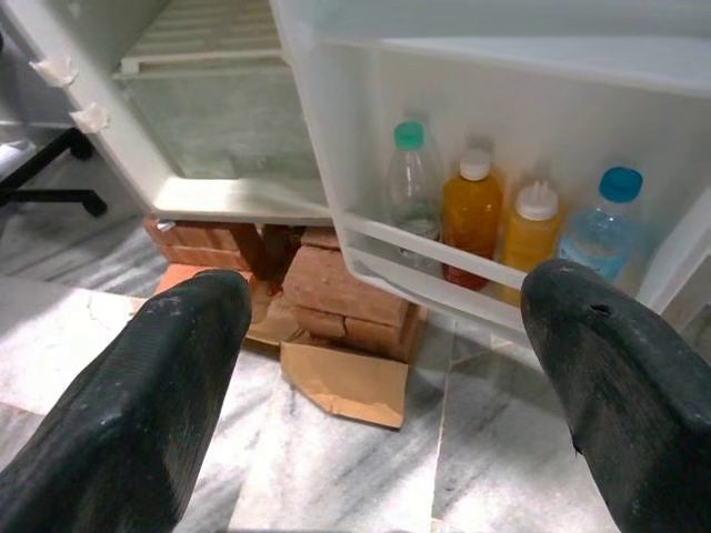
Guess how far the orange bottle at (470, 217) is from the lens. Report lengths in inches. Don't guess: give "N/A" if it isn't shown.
18.2 inches
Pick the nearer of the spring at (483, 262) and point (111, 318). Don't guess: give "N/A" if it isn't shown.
N/A
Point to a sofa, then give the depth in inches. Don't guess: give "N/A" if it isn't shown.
N/A
